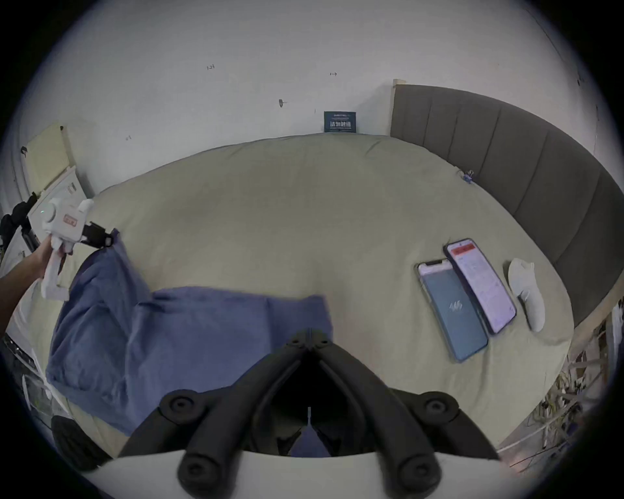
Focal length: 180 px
Of the two, the surface at (388, 218) and the surface at (278, 288), the one nearest the camera is the surface at (278, 288).
The image puts the surface at (173, 183) at a depth of 48.1 cm.
Relative to the camera, the surface at (360, 292) sits at a depth of 21.1 cm.
The surface at (225, 108) appears at a camera distance of 69.0 cm.
Seen from the camera, the surface at (187, 129) lies at a depth of 70.7 cm.
The depth at the surface at (411, 153) is 52.1 cm.
Between the surface at (388, 218) and the surface at (411, 153), the distance is 41.3 cm.
